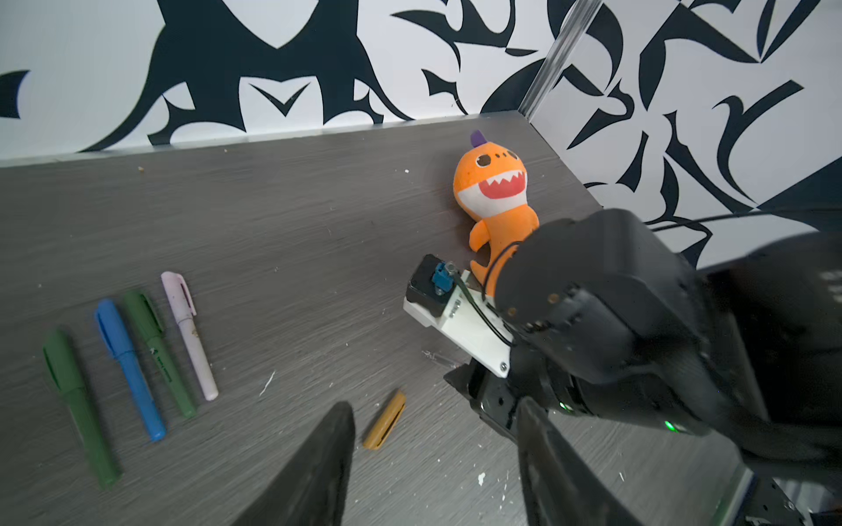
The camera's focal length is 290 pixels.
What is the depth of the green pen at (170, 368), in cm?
28.4
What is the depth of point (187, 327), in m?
0.295
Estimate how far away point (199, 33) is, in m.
0.362
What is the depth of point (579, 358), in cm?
13.0
